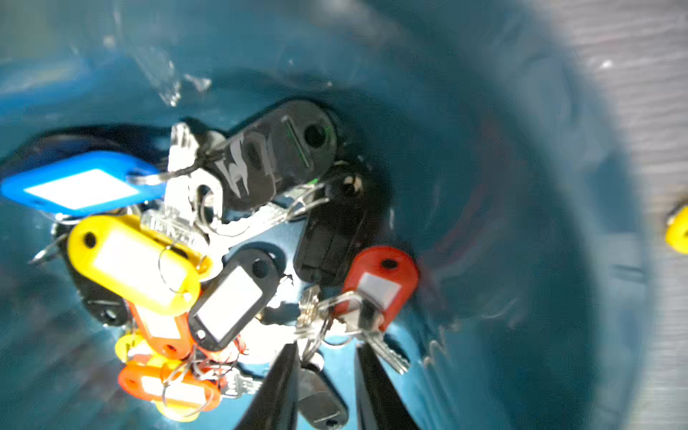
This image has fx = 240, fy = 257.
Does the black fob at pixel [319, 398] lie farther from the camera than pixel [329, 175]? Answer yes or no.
yes
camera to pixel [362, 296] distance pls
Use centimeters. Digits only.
9.2
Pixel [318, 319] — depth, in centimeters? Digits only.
9.9
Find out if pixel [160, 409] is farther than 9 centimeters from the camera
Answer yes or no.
yes
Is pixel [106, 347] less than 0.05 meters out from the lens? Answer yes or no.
no
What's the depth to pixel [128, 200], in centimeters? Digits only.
8.1
